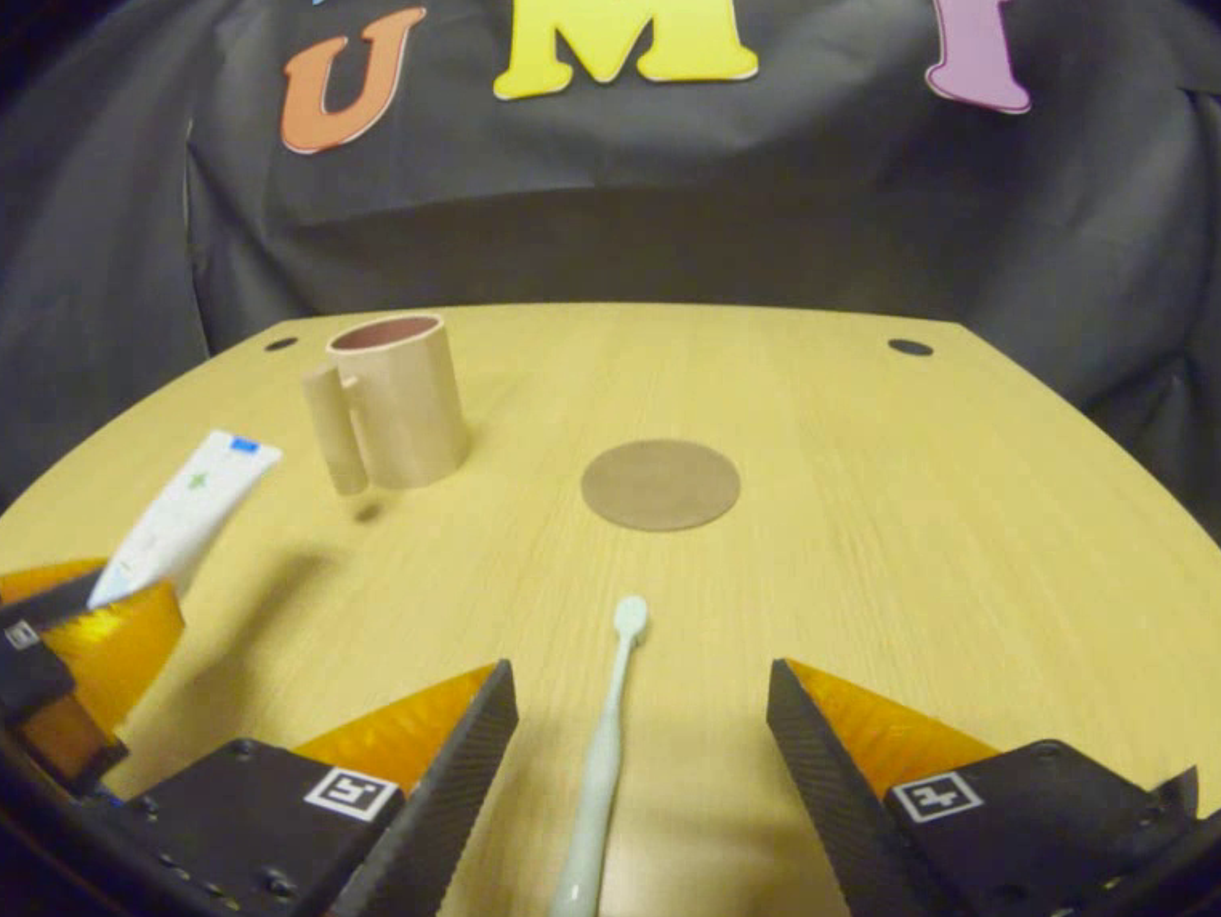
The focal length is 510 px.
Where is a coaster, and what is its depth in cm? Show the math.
Pixel: (660, 483)
Edge pixels: (580, 485), (741, 485)
Apparent span = 741 - 580 = 161 px
Actual span ~ 9.9 cm
Distance = focal length * actual span / apparent span = 510 * 9.9 / 161 = 31.4 cm
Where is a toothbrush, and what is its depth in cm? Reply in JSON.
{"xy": [600, 779], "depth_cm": 14.4}
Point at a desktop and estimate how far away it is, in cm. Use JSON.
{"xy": [983, 531], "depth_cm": 25.9}
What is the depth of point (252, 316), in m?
0.778
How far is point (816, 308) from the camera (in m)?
0.653
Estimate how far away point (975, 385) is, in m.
0.448
